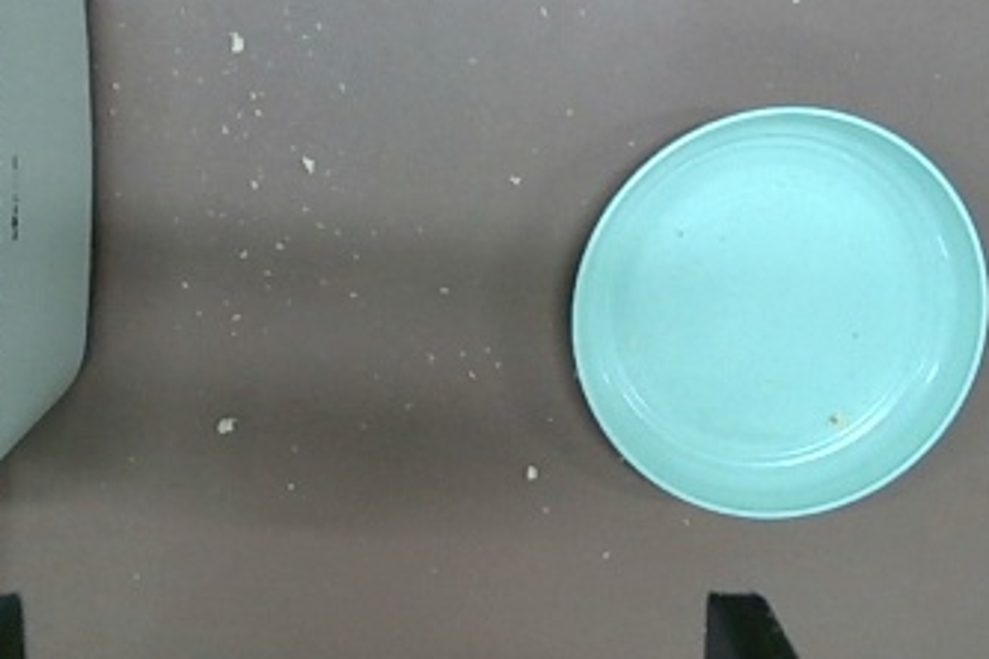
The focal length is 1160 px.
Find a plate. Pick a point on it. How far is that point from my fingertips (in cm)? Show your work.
Where the fingertips would meet: at (370, 616), depth ≈ 16.4 cm
Plate: at (779, 301), depth ≈ 55.4 cm
Forward = object depth - fingertip depth = 55.4 - 16.4 = 39.0 cm
Right of the fingertips ≈ 17.2 cm
Down from the fingertips ≈ -0.5 cm
Total distance = √(forward² + right² + down²) = √(39.0² + 17.2² + (-0.5)²) = 42.6 cm
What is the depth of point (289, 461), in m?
0.563
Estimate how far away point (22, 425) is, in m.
0.457
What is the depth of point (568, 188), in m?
0.549
